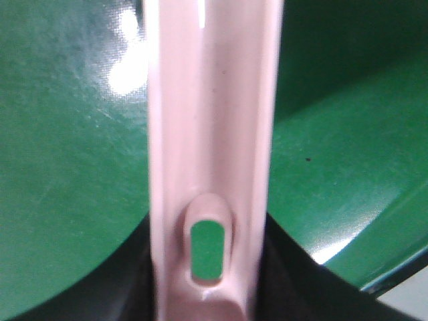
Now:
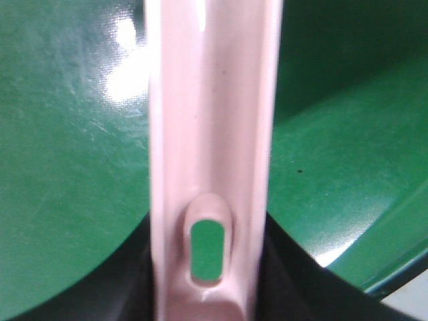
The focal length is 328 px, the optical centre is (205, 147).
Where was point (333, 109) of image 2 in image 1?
[344, 95]
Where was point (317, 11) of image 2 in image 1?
out of view
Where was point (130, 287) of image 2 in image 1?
on the gripper
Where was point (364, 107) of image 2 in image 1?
[376, 93]
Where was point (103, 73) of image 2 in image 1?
[109, 57]
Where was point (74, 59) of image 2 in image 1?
[79, 42]
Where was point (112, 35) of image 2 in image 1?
[116, 17]
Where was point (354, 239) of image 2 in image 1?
[361, 229]
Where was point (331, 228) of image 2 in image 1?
[338, 218]
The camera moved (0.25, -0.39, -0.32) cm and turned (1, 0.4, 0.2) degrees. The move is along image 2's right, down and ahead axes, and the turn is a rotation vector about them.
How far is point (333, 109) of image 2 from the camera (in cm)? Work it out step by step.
In image 1: (344, 95)
Lens distortion: small
With the camera's turn undone = (344, 95) rotated by (-1, -0.4, -0.2) degrees = (341, 101)
Disparity in x = 341 - 333 = 8 px, too small to triangulate
Estimated depth: about 16.4 cm
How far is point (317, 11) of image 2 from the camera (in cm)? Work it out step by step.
In image 1: out of view, so can't triangulate
Estimated depth: about 14.1 cm
